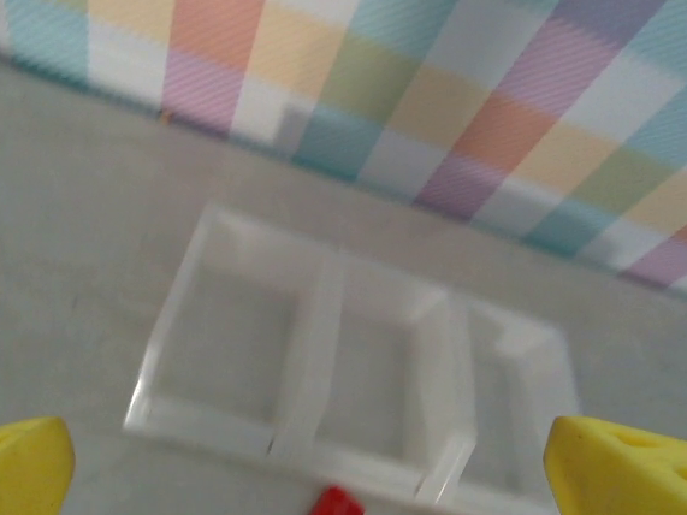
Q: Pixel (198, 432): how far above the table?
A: 3.6 cm
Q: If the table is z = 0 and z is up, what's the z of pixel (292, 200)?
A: 0.0 cm
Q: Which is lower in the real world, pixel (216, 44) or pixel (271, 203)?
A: Pixel (271, 203)
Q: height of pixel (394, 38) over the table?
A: 17.8 cm
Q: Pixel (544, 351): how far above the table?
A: 6.2 cm
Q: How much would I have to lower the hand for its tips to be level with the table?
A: 29.4 cm
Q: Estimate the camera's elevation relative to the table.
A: 38.3 cm
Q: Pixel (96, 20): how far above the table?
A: 7.5 cm
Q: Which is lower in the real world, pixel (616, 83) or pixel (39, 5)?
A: Pixel (39, 5)
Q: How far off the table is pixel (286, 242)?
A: 7.3 cm
